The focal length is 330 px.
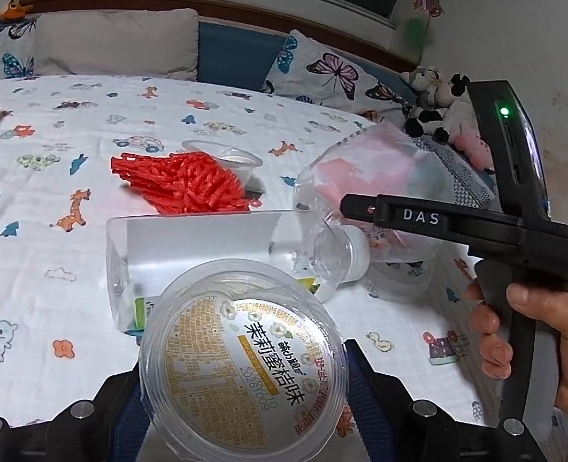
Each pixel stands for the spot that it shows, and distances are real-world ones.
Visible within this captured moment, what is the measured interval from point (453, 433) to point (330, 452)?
0.344 ft

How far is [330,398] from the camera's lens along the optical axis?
0.317ft

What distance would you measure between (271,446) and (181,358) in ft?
0.127

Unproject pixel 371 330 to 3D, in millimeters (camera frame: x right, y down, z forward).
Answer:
(62, 67, 215)

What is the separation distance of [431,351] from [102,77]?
57.2cm

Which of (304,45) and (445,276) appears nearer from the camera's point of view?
(445,276)

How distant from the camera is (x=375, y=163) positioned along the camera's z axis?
9.87 inches

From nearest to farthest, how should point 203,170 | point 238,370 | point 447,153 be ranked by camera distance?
point 238,370
point 203,170
point 447,153

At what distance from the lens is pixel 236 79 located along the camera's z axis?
44.83 inches

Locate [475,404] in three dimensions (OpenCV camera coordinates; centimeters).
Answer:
(14.6, 12.3, 18.9)

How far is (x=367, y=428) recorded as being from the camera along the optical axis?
0.081 metres

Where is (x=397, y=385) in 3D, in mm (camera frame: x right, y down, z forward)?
(35, 44, 85)

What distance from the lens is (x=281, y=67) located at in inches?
43.62

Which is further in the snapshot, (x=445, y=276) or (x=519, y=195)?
(x=445, y=276)

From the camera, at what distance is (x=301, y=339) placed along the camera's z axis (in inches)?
4.26

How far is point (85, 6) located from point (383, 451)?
1.681 m

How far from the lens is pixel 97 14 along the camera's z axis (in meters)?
0.813

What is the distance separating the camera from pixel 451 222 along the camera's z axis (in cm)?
15.5

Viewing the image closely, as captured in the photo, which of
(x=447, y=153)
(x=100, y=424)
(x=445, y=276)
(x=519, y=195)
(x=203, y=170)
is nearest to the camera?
(x=100, y=424)

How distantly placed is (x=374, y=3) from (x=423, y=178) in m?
2.155

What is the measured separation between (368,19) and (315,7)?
1.162ft

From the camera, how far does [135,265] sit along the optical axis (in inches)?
7.62

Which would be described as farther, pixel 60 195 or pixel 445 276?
pixel 445 276
